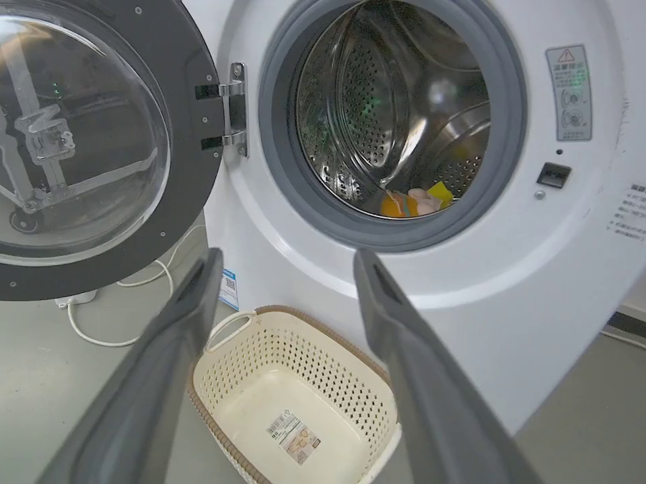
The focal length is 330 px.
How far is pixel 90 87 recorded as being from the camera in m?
0.315

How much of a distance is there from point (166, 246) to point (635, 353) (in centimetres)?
103.0

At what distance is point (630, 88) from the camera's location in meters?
0.271

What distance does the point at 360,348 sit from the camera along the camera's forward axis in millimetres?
563

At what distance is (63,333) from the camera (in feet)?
2.242

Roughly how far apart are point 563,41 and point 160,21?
16.24 inches

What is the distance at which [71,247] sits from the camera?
354mm

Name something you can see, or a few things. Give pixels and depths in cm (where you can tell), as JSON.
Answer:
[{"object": "cream perforated basket", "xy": [217, 403], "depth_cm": 57.1}, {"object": "metal hinge", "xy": [233, 107], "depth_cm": 49.0}, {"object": "washing machine door", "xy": [186, 175], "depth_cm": 47.9}, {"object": "white cable", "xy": [116, 344]}]

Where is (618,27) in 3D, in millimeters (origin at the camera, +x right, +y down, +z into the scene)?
(223, -162, 261)

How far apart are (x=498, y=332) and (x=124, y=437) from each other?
0.450m

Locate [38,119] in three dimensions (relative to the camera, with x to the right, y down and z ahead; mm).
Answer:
(-295, -128, 299)

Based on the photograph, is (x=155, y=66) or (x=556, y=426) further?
(x=556, y=426)

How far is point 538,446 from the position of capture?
0.608 metres

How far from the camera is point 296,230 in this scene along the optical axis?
558mm

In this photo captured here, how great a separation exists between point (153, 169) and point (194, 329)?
1.190 feet

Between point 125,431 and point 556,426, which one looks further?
point 556,426

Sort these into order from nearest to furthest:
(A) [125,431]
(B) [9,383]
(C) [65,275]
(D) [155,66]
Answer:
(A) [125,431] < (D) [155,66] < (C) [65,275] < (B) [9,383]

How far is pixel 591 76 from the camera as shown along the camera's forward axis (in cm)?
29.3
